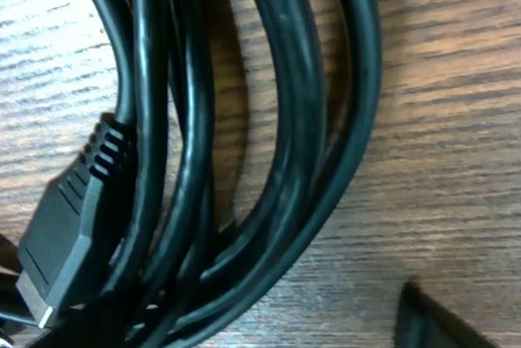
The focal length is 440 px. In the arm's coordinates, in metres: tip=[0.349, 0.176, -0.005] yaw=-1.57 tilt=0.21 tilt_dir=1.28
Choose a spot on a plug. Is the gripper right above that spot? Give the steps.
Plug: at (81, 215)
Where the gripper would land: (273, 288)
Error right in the picture ≈ -0.036 m
Error up in the picture ≈ 0.024 m
Picture right, in the arm's axes = (cos(yaw), sin(yaw)) = (cos(-1.57), sin(-1.57)) = (0.001, -1.000)
Picture up, in the arm's axes = (-sin(yaw), cos(yaw)) = (1.000, 0.001)
Move = error right × picture right + error up × picture up = -0.036 × (0.001, -1.000) + 0.024 × (1.000, 0.001) = (0.024, 0.036) m
New position = tip + move = (0.349, 0.176) + (0.024, 0.036) = (0.373, 0.212) m
Length of the move = √(0.024² + 0.036²) = 0.043 m
Lined up (within 0.02 m)? 0.043 ≥ 0.02, so no
